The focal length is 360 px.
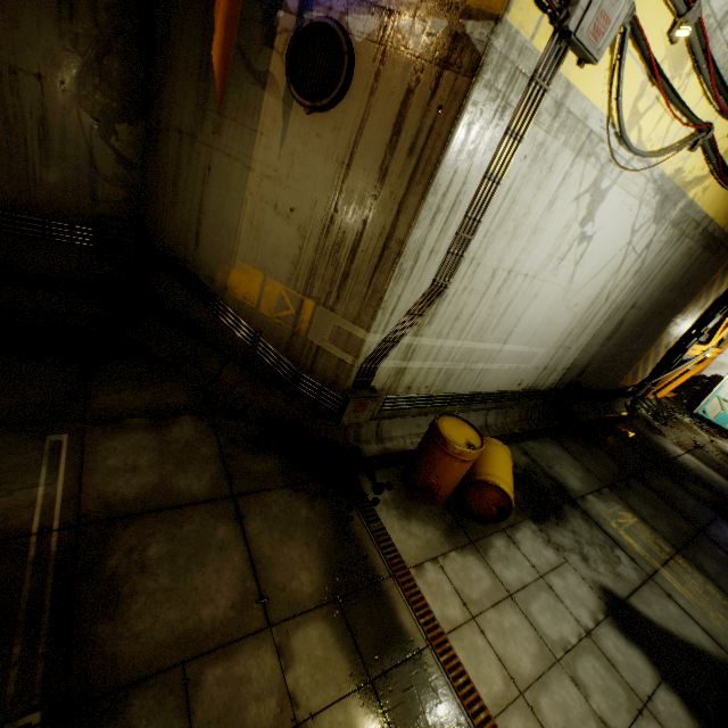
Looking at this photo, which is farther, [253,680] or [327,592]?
[327,592]

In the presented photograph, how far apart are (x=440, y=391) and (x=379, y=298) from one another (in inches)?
103

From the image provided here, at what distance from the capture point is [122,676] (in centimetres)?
283

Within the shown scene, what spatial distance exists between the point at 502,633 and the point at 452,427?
2.48 metres

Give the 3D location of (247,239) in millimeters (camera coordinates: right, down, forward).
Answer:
(-1630, -1742, 5090)

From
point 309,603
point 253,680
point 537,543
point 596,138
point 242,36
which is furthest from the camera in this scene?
point 537,543

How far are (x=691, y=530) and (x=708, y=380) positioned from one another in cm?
1124

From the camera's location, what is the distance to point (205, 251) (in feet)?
17.9

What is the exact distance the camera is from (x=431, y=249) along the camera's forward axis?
4.45m

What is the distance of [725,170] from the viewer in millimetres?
6410

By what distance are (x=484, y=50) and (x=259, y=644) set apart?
5838 millimetres

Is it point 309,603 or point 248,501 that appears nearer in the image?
point 309,603

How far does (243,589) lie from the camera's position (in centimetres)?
364

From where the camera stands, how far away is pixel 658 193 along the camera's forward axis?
19.7 ft

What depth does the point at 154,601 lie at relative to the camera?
3.30 m

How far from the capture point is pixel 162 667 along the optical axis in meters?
2.96

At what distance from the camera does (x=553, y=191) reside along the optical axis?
4.84 meters

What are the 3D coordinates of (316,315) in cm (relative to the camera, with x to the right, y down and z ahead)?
(-65, -67, 504)

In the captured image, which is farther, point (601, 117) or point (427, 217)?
point (601, 117)

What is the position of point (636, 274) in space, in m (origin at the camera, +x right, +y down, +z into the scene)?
(5.50, -1.80, 7.35)

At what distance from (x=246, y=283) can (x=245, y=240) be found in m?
0.61

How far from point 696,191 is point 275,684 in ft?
31.3

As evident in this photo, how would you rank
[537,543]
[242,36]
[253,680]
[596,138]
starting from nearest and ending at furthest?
[253,680], [242,36], [596,138], [537,543]
